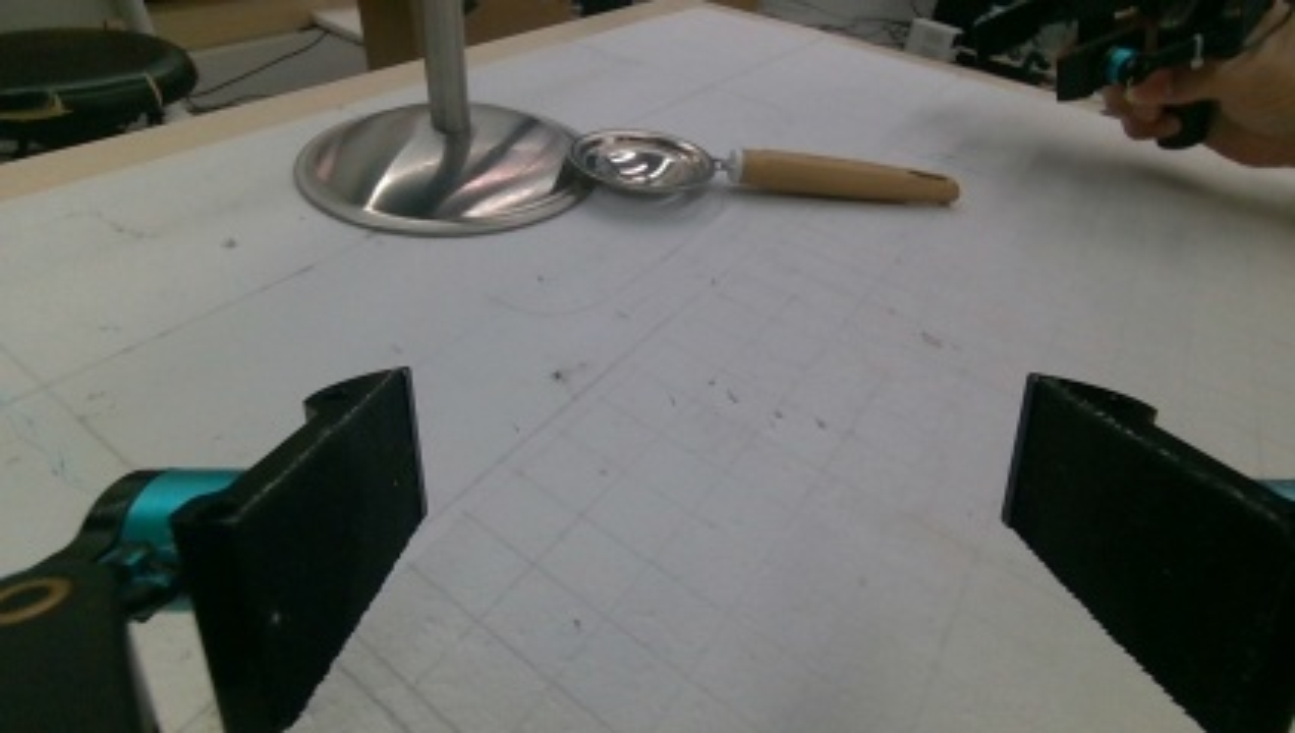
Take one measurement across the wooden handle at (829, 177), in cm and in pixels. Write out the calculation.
Real size ≈ 11.8 cm
Endpoints: (741, 166), (956, 193)
Size in pixels = sqrt((956 - 741)^2 + (193 - 166)^2) = 217 px
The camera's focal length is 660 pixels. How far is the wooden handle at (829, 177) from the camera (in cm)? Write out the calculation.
Depth = focal length * real size / size in pixels = 660 * 11.8 / 217 = 35.9 cm
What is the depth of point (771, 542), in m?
0.179
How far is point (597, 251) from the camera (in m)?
0.291
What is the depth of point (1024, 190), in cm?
38.3
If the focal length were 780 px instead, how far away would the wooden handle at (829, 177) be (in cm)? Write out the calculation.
Depth = focal length * real size / size in pixels = 780 * 11.8 / 217 = 42.4 cm
